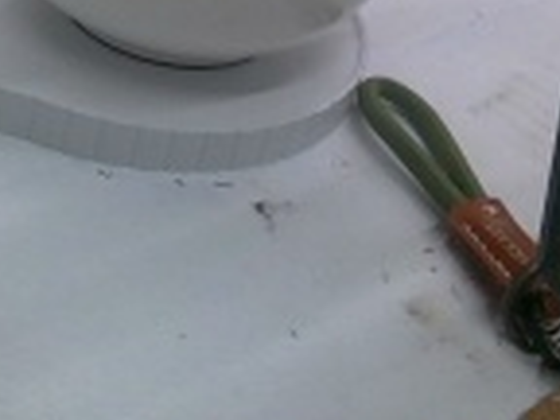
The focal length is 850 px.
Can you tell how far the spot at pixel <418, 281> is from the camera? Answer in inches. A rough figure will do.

The camera is 10 in from the spot at pixel <418, 281>.

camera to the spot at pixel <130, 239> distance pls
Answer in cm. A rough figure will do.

It's about 22 cm away.

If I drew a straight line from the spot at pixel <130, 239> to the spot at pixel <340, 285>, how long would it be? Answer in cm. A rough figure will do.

6 cm or so.

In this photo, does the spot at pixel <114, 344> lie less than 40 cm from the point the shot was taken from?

Yes

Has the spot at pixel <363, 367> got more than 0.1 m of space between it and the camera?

Yes

